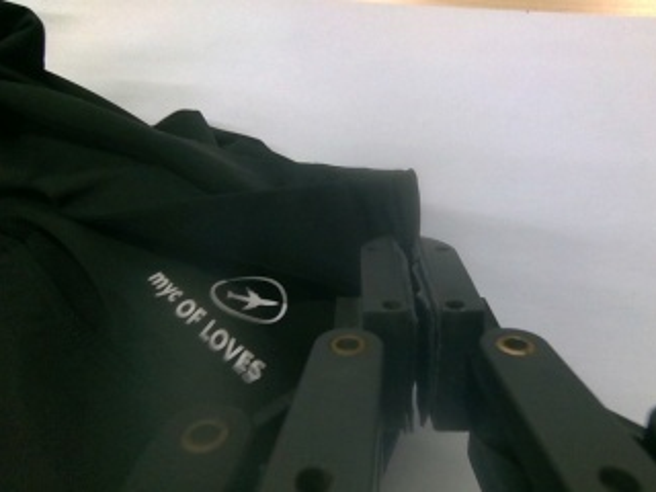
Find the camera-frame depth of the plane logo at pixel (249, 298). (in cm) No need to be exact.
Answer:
15 centimetres
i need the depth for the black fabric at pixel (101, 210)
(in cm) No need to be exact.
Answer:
18 centimetres
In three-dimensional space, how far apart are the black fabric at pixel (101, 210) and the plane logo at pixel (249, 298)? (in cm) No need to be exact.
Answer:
8 centimetres
